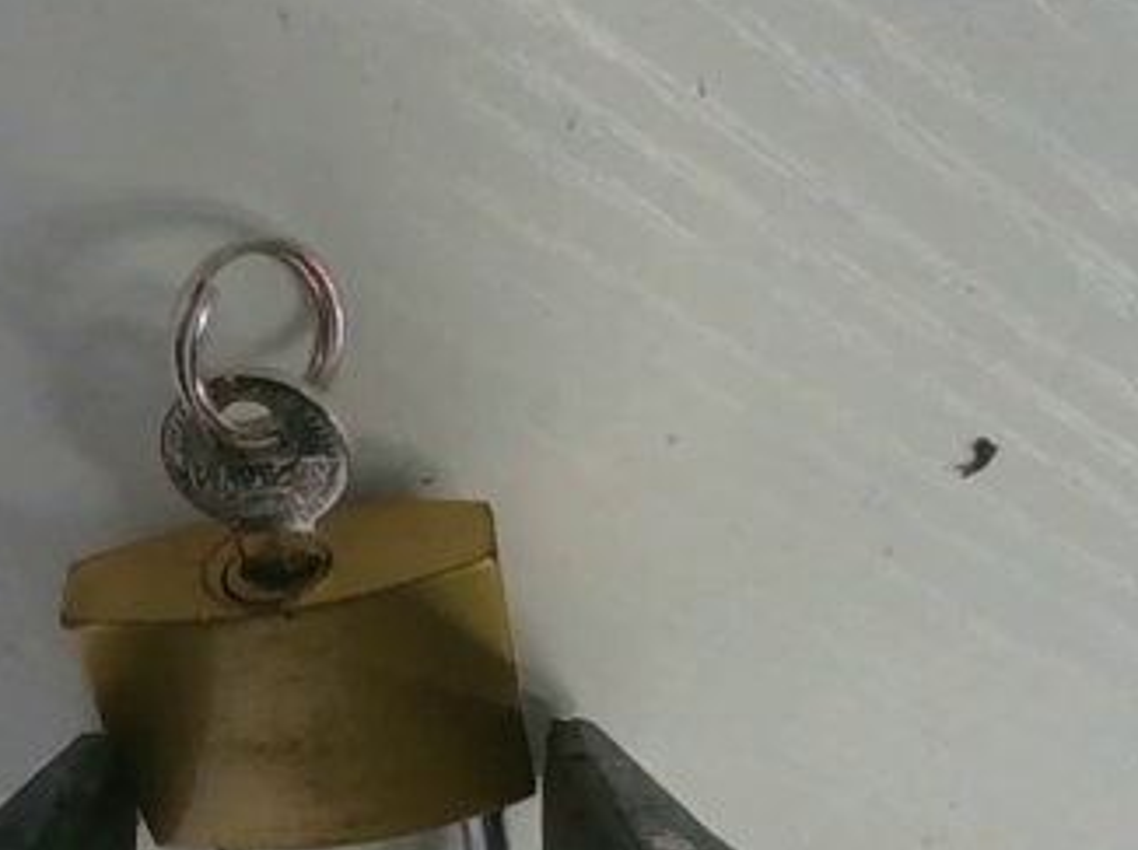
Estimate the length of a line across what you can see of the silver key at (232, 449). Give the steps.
Physical size ≈ 1.5 cm
Opposite edges: (161, 445), (349, 458)
Apparent size = √((349 - 161)² + (458 - 445)²) = 188 px
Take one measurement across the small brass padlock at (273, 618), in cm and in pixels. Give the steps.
Physical size ≈ 3.8 cm
Opposite edges: (91, 686), (495, 536)
Apparent size = √((495 - 91)² + (686 - 536)²) = 431 px
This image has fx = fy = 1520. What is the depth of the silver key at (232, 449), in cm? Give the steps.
Distance from the camera = focal length · physical size / apparent size = 1520 · 1.5 / 188 = 12.1 cm
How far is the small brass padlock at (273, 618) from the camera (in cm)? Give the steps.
Distance from the camera = focal length · physical size / apparent size = 1520 · 3.8 / 431 = 13.4 cm
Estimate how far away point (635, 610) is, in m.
0.14
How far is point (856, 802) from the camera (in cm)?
15.7
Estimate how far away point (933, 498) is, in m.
0.13
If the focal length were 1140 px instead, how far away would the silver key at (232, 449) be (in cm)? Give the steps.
Distance from the camera = focal length · physical size / apparent size = 1140 · 1.5 / 188 = 9.1 cm
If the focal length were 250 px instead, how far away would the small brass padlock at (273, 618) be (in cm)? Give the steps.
Distance from the camera = focal length · physical size / apparent size = 250 · 3.8 / 431 = 2.2 cm
